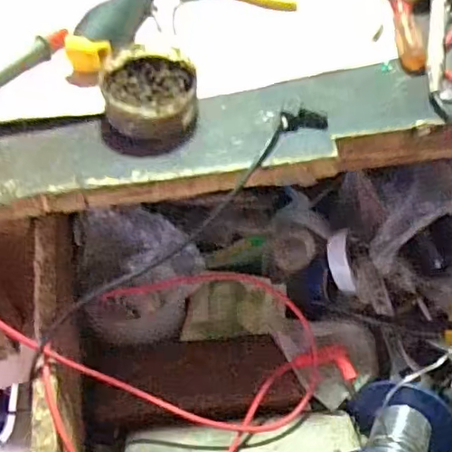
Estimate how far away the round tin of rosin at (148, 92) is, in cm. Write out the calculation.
Edge pixels: (101, 92), (196, 92)
True span ≈ 5.5 cm
Apparent span = 196 − 101 = 95 px
Focal length ≈ 570 px
Distance = focal length × true span ÷ apparent span = 570 × 5.5 ÷ 95 = 33.0 cm
